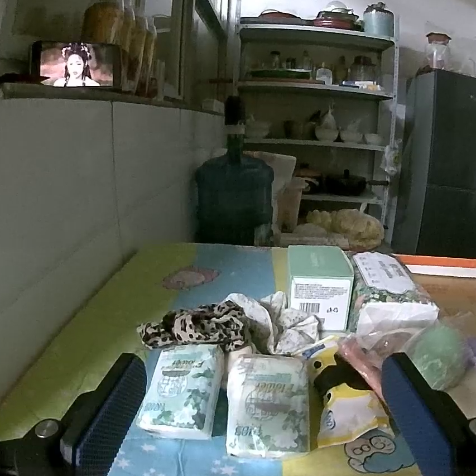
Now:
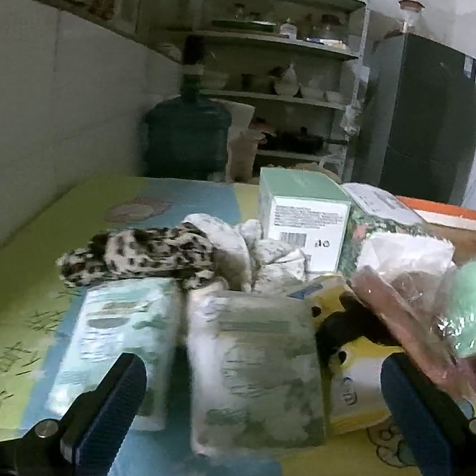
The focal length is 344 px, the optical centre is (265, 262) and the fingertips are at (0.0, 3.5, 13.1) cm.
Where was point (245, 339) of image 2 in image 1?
[262, 385]
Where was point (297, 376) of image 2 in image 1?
[292, 409]
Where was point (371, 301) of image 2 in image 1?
[351, 360]
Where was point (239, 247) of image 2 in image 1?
[266, 319]
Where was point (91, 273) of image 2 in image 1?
[164, 341]
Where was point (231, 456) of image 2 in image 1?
[249, 455]
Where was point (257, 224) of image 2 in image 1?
[283, 296]
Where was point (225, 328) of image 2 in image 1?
[249, 378]
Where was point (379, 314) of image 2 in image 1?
[356, 369]
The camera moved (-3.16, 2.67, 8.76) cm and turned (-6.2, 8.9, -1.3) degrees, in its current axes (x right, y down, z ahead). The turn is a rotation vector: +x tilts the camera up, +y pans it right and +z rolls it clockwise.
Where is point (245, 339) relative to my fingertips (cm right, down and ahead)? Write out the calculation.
Same point in image 1: (262, 385)
Lens distortion: small
With the camera's turn undone = (262, 385) rotated by (6.2, -8.9, 1.3) degrees = (207, 345)
Shift in x = 207 − 245 = -38 px
Pixels from centre = 207 − 265 = -58 px
Depth = (focal length × move right − pixels from centre × move ahead) ÷ shift = (344 × (-3.16) − (-58) × 8.76) ÷ (-38) = (-1087.04 − (-508.08)) ÷ (-38) = -578.96 ÷ (-38) = 15.2 cm
Right of the camera = (x − centre x) × depth ÷ focal length = (245 − 265) × 15.2 ÷ 344 = -0.9 cm
Down from the camera = (y − centre y) × depth ÷ focal length = (339 − 262) × 15.2 ÷ 344 = 3.4 cm
From the fingertips = (right, down, depth) − fingertips = (-0.9, 3.4, 15.2) − (0.0, 3.5, 13.1) = (-0.9, -0.1, 2.1) cm
If I closed now, would that point be between the fingertips? no
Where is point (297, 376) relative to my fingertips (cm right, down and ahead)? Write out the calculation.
Same point in image 1: (292, 409)
Lens distortion: significant, but it mostly cancels in the depth
With the camera's turn undone = (292, 409) rotated by (6.2, -8.9, 1.3) degrees = (236, 367)
Shift in x = 236 − 297 = -61 px
Pixels from centre = 236 − 265 = -29 px
Depth = (focal length × move right − pixels from centre × move ahead) ÷ shift = (344 × (-3.16) − (-29) × 8.76) ÷ (-61) = (-1087.04 − (-254.04)) ÷ (-61) = -833 ÷ (-61) = 13.7 cm
Right of the camera ≈ 1.3 cm
Down from the camera ≈ 4.8 cm
From the fingertips = (right, down, depth) − fingertips = (1.3, 4.8, 13.7) − (0.0, 3.5, 13.1) = (1.3, 1.3, 0.6) cm
If I closed now, would that point be between the fingertips? maybe
